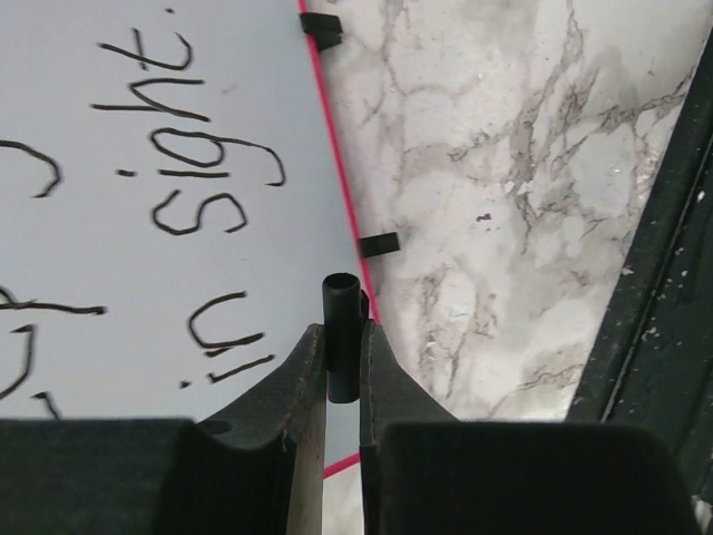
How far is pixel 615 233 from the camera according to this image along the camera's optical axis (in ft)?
0.988

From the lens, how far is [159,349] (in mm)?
242

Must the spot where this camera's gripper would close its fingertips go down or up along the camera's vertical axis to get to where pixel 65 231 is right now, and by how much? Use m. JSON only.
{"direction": "up", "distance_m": 0.037}

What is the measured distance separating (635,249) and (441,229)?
12.3 cm

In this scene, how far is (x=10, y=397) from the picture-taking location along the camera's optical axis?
0.205 meters

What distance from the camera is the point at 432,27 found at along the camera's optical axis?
335 millimetres

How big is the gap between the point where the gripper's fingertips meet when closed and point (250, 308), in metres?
0.136

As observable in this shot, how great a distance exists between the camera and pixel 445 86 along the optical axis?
333 mm

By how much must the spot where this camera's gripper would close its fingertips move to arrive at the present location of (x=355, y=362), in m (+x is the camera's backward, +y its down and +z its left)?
(0.009, 0.007, -0.003)

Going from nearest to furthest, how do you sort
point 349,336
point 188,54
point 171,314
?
point 349,336 < point 171,314 < point 188,54

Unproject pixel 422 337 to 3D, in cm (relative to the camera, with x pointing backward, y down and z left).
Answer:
(-33.7, 4.9, -4.7)

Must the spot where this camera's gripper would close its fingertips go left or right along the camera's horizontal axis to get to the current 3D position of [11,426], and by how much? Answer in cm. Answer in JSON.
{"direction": "left", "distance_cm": 2.2}

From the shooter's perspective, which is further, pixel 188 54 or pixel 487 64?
pixel 487 64

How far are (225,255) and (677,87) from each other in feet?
0.956

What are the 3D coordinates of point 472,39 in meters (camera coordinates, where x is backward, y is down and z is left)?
(-0.327, -0.155, -0.080)

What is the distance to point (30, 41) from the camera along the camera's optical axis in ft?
0.770

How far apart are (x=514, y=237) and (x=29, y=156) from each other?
0.901ft

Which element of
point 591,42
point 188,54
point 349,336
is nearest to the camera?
point 349,336

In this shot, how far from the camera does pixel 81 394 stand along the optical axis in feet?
0.721

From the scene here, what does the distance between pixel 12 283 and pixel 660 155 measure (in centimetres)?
35.7

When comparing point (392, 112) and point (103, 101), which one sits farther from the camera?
point (392, 112)

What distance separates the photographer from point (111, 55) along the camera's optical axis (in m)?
0.255

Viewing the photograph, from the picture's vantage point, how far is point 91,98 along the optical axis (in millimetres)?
246

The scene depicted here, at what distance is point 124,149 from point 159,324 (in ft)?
0.301

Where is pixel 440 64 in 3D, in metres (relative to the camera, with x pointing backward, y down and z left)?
(-0.334, -0.141, -0.059)

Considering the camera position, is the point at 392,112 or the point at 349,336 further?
the point at 392,112

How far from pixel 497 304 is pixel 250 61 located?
223mm
